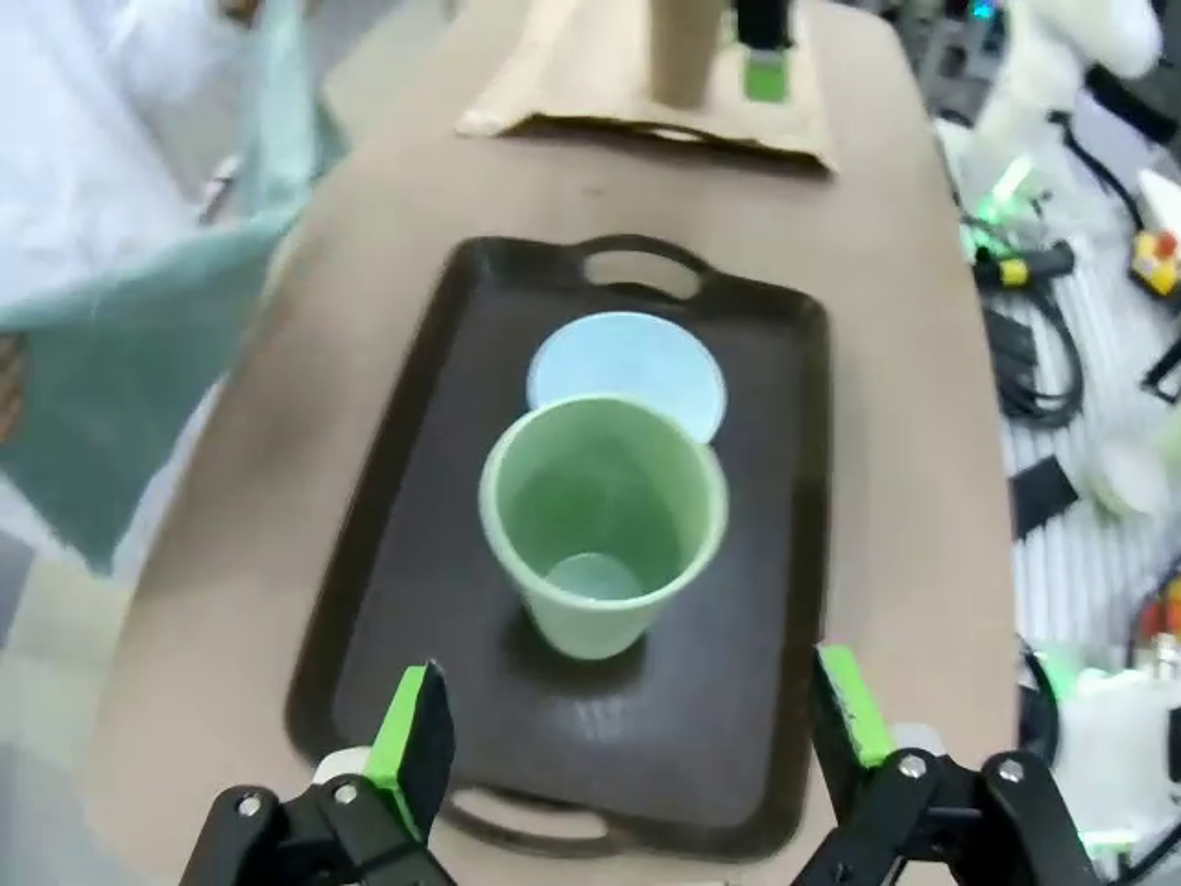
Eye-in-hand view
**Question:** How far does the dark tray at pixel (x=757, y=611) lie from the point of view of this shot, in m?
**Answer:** around 0.39 m

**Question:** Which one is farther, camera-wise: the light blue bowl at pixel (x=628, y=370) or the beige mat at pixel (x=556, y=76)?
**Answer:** the beige mat

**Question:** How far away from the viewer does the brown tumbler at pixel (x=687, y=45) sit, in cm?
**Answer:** around 54 cm

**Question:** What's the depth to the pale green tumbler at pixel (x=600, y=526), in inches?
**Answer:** around 14 in

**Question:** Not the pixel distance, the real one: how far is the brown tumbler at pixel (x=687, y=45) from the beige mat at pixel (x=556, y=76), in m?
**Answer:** around 0.16 m

